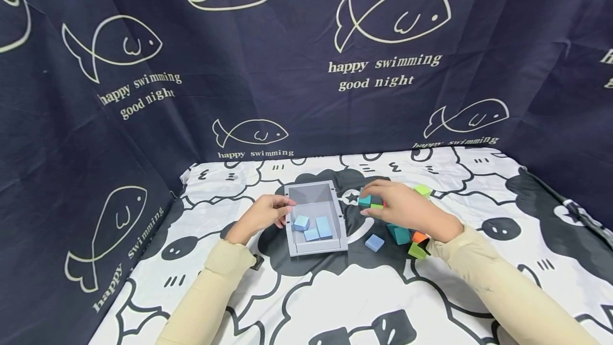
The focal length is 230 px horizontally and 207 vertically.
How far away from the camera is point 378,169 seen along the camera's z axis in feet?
2.266

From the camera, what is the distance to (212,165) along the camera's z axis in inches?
30.76

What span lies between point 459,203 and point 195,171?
789 mm

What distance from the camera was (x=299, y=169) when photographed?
0.724 m

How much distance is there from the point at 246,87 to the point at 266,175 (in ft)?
0.958

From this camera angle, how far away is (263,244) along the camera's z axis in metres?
0.530

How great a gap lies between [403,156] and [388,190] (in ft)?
1.247

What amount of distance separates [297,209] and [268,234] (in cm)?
10.3

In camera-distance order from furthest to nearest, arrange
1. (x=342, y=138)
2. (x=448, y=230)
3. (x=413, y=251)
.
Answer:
1. (x=342, y=138)
2. (x=413, y=251)
3. (x=448, y=230)

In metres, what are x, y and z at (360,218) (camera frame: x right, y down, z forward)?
(0.147, 0.127, 0.557)

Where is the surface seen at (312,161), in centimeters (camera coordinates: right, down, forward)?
(3.8, -3.8, 74.0)

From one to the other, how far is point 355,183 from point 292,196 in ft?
0.662

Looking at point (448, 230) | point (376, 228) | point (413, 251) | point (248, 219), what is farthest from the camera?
point (376, 228)

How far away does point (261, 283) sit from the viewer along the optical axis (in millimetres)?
456

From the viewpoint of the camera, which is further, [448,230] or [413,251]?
[413,251]

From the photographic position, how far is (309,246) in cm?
47.1

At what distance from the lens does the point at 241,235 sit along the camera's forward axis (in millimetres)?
407

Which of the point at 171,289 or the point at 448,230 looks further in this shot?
the point at 171,289

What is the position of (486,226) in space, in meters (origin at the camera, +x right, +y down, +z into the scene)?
(0.419, 0.135, 0.508)

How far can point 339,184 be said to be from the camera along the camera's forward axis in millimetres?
658

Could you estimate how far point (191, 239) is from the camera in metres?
0.554

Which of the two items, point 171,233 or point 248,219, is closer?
point 248,219

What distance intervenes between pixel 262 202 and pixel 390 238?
0.297m
